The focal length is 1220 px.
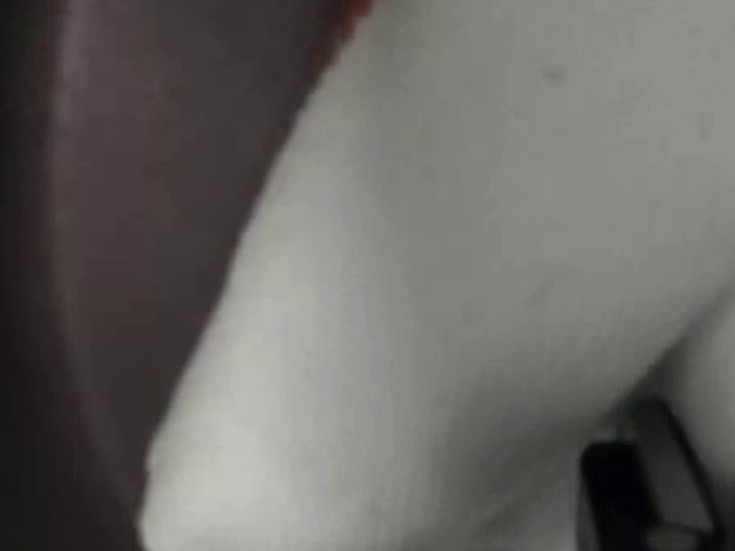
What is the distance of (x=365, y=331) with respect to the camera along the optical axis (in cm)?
15.2

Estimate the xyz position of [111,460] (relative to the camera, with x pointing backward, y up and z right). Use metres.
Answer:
(-0.192, -0.029, -0.039)

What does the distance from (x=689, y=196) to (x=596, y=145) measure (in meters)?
0.013

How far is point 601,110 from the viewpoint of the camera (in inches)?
5.68

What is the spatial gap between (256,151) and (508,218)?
0.046 metres

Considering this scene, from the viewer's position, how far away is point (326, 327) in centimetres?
15.2

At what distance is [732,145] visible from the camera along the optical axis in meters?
0.143

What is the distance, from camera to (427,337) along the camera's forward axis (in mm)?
150

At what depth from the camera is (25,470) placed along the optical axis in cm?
18.6

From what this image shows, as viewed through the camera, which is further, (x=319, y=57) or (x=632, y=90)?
(x=319, y=57)

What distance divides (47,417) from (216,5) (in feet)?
0.218

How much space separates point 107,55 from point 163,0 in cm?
1.1

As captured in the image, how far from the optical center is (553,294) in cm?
14.9

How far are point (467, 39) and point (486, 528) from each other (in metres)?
0.063

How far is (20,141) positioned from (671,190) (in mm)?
92

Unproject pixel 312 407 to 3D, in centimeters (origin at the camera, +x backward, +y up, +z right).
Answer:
(-15.3, -1.7, -0.7)

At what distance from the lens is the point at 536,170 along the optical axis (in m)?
0.147

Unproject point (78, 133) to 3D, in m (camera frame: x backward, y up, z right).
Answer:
(-0.179, 0.020, -0.041)

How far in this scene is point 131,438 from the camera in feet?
0.628
